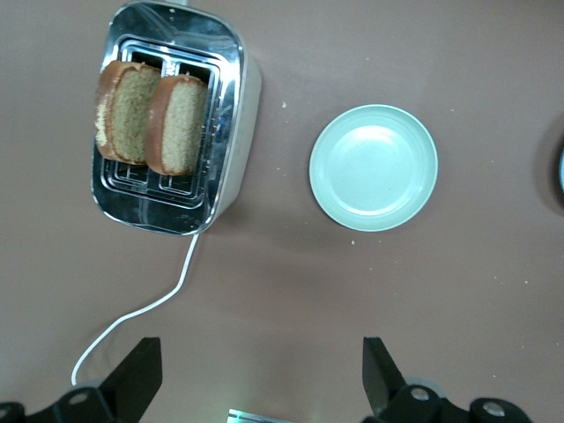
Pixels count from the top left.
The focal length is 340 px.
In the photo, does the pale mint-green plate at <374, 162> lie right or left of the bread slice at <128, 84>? Right.
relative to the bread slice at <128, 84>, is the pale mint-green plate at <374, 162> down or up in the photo Down.
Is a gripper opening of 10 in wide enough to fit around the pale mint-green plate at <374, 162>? Yes.
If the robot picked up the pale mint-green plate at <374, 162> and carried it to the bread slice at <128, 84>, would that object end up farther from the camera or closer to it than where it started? Closer.
